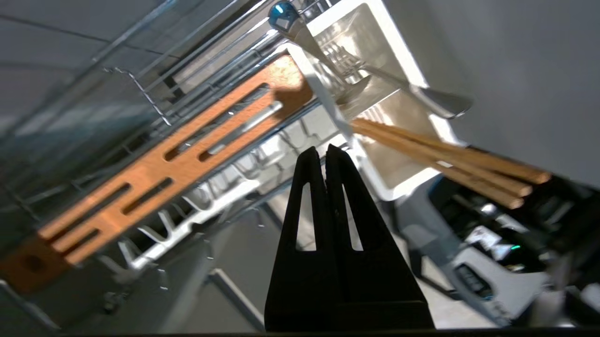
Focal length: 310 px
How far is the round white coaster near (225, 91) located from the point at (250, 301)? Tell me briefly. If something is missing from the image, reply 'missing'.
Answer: missing
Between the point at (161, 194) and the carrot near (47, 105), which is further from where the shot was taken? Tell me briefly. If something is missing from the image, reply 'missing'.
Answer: missing
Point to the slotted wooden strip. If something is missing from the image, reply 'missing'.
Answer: (164, 164)
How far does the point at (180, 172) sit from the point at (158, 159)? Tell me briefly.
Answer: I'd say 1 in.
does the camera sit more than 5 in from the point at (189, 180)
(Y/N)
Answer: Y.
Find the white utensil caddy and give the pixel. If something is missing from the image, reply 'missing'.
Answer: (398, 182)
